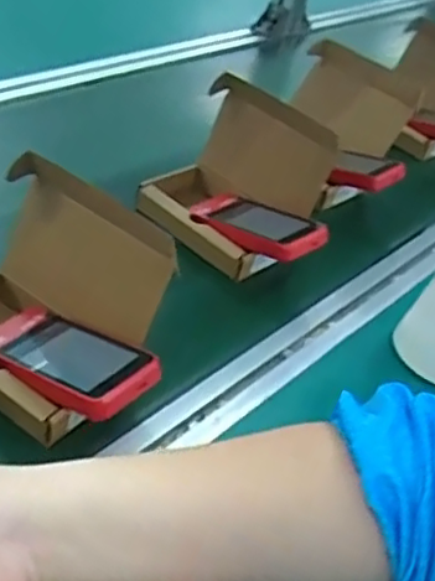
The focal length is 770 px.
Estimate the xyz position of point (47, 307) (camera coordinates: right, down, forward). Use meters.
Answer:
(-0.124, 0.013, 0.558)

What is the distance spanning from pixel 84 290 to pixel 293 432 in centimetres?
21.3

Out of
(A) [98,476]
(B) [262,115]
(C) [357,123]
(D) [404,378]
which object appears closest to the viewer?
(A) [98,476]

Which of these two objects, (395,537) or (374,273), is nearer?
(395,537)

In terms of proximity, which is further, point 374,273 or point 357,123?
point 357,123

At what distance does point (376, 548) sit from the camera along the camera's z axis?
0.366 m

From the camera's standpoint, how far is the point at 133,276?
527mm

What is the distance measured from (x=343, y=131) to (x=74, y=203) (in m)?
0.476

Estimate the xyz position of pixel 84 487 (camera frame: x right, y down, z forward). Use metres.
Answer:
(-0.061, 0.090, 0.349)

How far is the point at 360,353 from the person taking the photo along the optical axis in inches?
24.06

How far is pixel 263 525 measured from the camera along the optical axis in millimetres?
363

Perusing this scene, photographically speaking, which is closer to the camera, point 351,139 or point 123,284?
point 123,284

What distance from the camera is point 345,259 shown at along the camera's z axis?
71.9 cm

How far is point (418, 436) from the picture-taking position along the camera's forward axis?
1.210 feet

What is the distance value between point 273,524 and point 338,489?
3.5 centimetres

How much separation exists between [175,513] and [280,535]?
2.02 inches

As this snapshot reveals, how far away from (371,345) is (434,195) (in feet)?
0.822

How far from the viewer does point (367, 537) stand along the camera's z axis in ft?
1.196

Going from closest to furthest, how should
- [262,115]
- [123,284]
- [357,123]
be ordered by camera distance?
[123,284] < [262,115] < [357,123]

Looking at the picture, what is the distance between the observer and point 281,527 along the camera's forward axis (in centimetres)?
36.3

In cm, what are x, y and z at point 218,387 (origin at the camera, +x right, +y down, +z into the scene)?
(0.1, 7.0, 55.7)

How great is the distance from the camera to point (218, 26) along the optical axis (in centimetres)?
182.7

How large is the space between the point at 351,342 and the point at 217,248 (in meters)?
0.144
